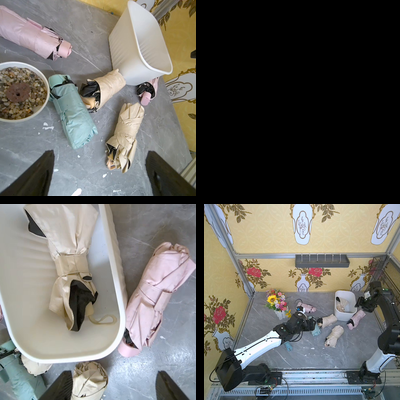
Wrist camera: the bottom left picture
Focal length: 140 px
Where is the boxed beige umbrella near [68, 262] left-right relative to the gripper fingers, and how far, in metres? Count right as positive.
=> -0.075
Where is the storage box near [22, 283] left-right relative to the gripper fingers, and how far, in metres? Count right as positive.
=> -0.138
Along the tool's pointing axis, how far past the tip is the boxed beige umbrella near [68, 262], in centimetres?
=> 17.2
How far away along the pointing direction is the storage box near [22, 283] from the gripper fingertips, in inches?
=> 5.2
